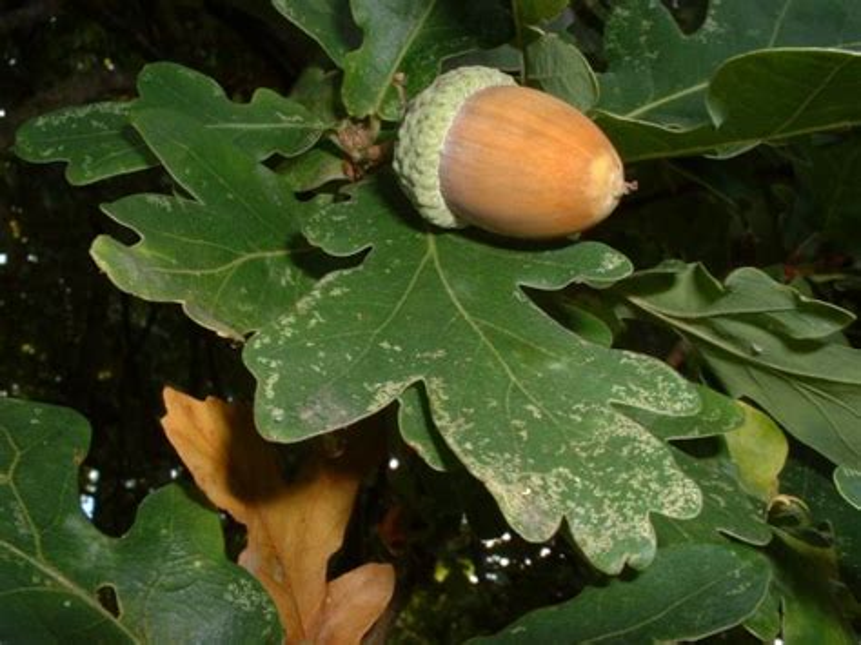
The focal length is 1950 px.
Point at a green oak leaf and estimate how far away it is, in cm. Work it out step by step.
Location: (480, 373)
Endpoints: (306, 231), (698, 500)
Size in pixels = √((698 − 306)² + (500 − 231)²) = 475 px
True size ≈ 6.1 cm
Distance from the camera = focal length × true size ÷ size in pixels = 1950 × 6.1 ÷ 475 = 25.0 cm
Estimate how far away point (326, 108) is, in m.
0.297
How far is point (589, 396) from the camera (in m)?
0.250
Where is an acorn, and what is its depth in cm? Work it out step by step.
Location: (505, 158)
Endpoints: (400, 129), (627, 191)
Size in pixels = √((627 − 400)² + (191 − 129)²) = 235 px
True size ≈ 3.1 cm
Distance from the camera = focal length × true size ÷ size in pixels = 1950 × 3.1 ÷ 235 = 25.7 cm
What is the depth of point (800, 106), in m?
0.243
